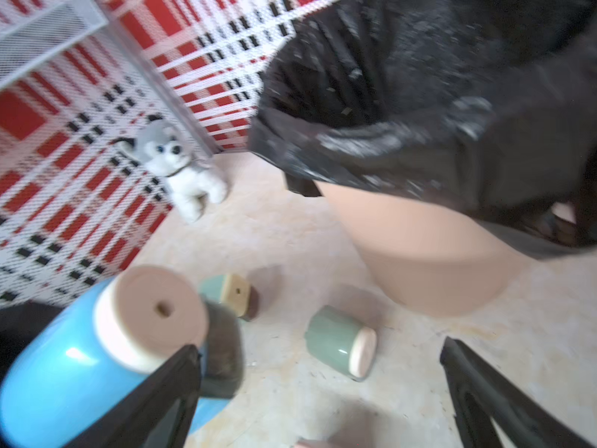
Does the camera see the spot at pixel (116,208) at a greater distance than the spot at pixel (412,198)? True or false?
Answer: true
Does the camera see the spot at pixel (481,162) at a greater distance than the spot at pixel (95,226)? True or false?
Answer: false
Does the camera see the spot at pixel (285,95) at a greater distance than the spot at pixel (184,305)? True or false?
Answer: true
